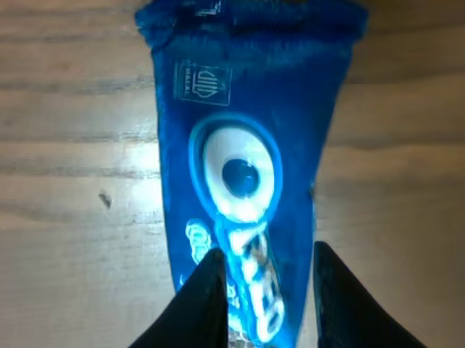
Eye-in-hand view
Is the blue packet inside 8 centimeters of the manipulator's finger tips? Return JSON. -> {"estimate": true}
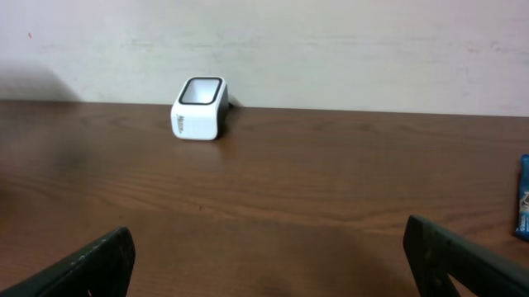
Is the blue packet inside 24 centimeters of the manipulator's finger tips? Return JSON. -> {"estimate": false}
